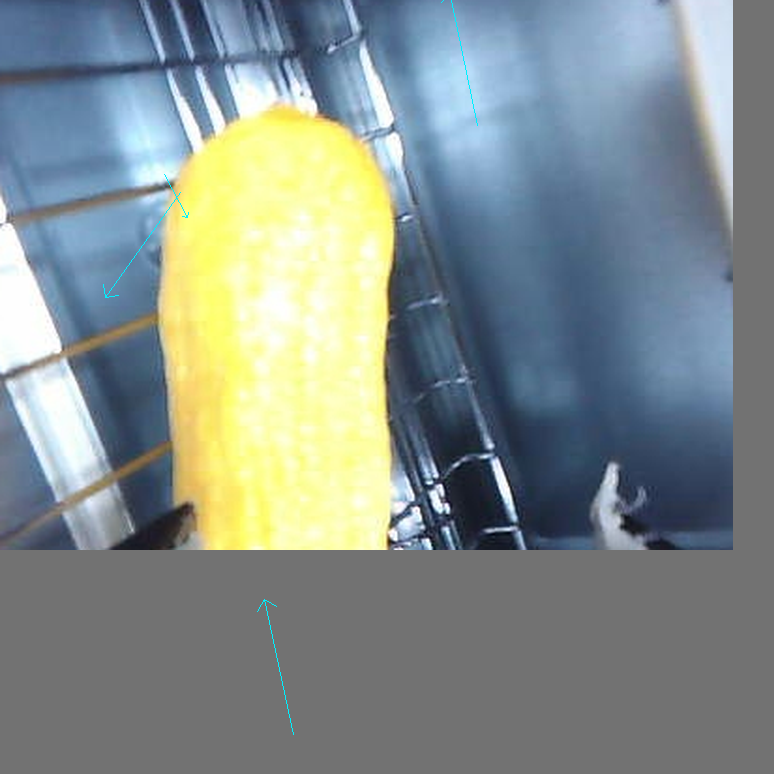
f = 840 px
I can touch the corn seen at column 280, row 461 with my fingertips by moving 2 centimeters to the left, 1 centimeter up and 1 centimeter forward.
